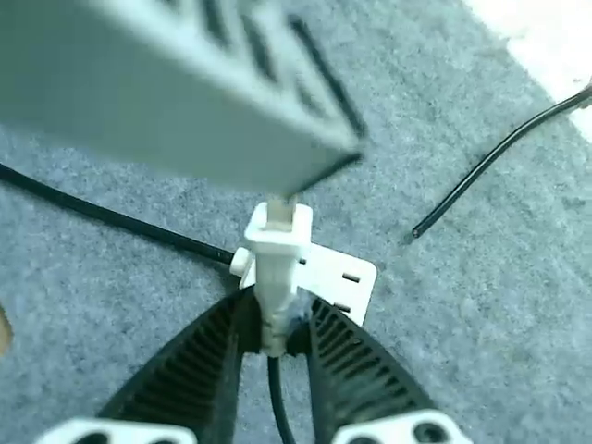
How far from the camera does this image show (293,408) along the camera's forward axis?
159 mm

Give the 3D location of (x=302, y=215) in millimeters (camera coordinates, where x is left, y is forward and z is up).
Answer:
(1, 95, 2)

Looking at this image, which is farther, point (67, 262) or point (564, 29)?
point (564, 29)

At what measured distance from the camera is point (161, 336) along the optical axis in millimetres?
163

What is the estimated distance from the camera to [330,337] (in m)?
0.105

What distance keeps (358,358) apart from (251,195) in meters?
0.104

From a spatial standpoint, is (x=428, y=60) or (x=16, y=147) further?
(x=428, y=60)

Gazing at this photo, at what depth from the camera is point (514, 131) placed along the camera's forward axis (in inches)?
8.11

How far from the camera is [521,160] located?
0.203 metres

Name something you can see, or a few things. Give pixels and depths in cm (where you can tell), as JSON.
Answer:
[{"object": "white plug", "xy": [277, 248], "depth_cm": 9.0}, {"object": "grey carpet", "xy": [482, 351], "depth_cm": 17.3}, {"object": "black cable", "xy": [111, 218]}, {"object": "white outlet block", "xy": [345, 277], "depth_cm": 16.0}]

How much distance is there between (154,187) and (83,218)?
31mm

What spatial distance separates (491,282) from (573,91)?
4.69 inches

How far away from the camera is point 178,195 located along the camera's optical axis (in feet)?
0.594

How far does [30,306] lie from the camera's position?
0.161 m

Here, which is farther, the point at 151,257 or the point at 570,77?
the point at 570,77

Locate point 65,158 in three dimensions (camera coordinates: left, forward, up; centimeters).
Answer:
(10.4, 18.1, 2.8)

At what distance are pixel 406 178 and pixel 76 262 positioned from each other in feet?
0.478

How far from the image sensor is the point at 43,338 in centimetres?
15.8
